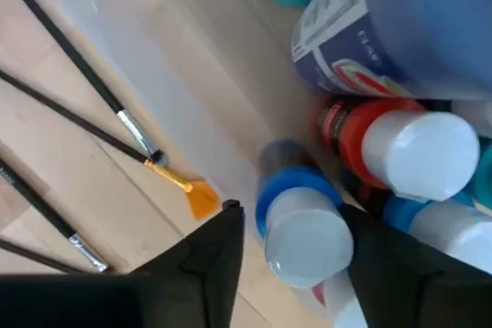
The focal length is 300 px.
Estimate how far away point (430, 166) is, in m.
0.08
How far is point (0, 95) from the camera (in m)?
0.17
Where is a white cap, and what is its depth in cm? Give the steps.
Pixel: (420, 144)
Opposite edges: (418, 199), (422, 112)
Size in pixels = √((422 - 418)² + (199 - 112)²) = 87 px
Real size ≈ 2.5 cm
Depth = focal length × real size / size in pixels = 300 × 2.5 / 87 = 8.6 cm
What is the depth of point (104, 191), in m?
0.19
